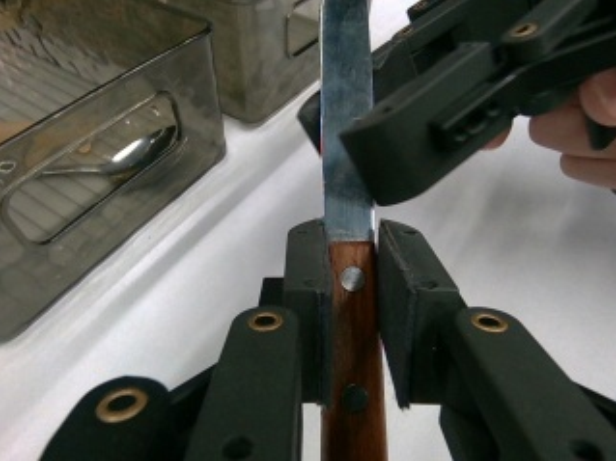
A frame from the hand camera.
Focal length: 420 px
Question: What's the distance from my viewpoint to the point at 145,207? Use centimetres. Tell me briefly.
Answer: About 20.8 centimetres from the camera.

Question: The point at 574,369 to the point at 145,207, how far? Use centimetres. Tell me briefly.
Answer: About 20.9 centimetres apart.

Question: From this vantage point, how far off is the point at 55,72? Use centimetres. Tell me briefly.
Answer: Approximately 29.5 centimetres.

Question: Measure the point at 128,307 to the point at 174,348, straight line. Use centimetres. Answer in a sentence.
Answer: It comes to 3.0 centimetres.

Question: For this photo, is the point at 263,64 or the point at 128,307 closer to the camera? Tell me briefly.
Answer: The point at 128,307, by the look of it.

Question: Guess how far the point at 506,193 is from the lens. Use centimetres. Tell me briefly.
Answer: Depth: 23.8 centimetres.

